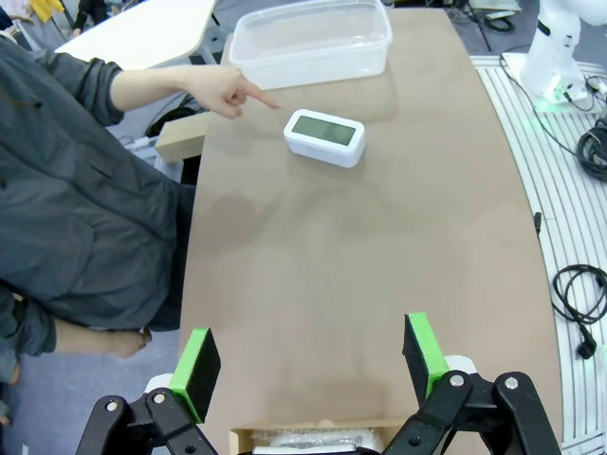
Question: From where this photo was taken, how far away is the clock @ <324, 137>?
(A) 57.2cm
(B) 162.0cm
(C) 96.3cm
Answer: A

Question: From where this photo was taken, how far away is the surface at <443, 15>?
(A) 215.0cm
(B) 125.2cm
(C) 42.4cm
(D) 72.8cm
Answer: D

Question: From where this photo was taken, how far away is the surface at <115, 254>?
(A) 56.5cm
(B) 39.3cm
Answer: A

